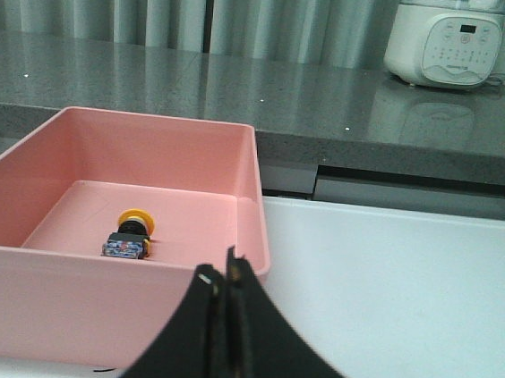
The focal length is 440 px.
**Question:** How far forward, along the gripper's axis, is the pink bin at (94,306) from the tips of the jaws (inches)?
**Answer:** Projected onto the approach axis, the distance from the fingertips to the pink bin at (94,306) comes to 5.9 in.

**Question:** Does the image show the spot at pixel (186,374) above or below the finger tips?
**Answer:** The spot at pixel (186,374) appears below the finger tips in the image.

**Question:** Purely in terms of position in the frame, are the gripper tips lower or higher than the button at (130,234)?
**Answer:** The gripper tips are lower in the frame.

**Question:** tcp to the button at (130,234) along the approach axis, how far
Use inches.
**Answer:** The forward offset of the button at (130,234) from the gripper's fingertips along the gripper's axis is 11.3 in.

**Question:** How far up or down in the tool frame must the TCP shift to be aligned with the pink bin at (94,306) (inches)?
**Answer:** The up/down offset of the pink bin at (94,306) from the tool axis, in the end effector's frame, is 4.6 in down.

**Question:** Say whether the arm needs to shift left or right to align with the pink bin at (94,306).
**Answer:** The side of the gripper that the pink bin at (94,306) is on is the left.

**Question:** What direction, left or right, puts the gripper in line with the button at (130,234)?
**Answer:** For alignment with the button at (130,234), the direction of travel is left.

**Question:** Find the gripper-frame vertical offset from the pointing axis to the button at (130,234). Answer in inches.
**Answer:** The gripper's vertical error to the button at (130,234), expressed in its own frame, is 5.4 in down.

